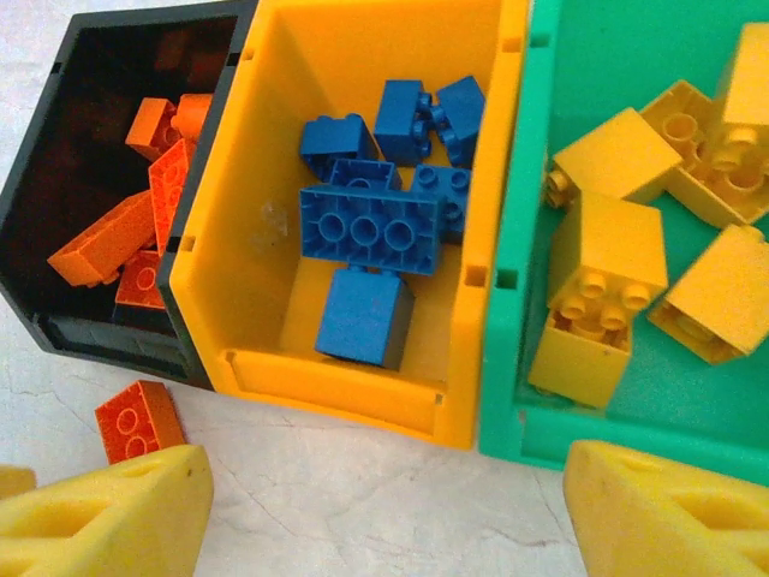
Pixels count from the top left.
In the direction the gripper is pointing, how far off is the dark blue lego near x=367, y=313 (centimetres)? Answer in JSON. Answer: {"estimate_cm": 11.1}
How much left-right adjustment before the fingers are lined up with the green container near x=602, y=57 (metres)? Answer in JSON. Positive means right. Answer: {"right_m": 0.091}
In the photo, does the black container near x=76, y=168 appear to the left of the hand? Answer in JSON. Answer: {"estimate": true}
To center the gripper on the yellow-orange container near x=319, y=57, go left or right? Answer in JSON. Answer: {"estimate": "left"}
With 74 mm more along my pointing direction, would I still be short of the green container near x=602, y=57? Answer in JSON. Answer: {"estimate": true}
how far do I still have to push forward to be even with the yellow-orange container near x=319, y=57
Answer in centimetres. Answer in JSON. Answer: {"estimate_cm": 19.1}
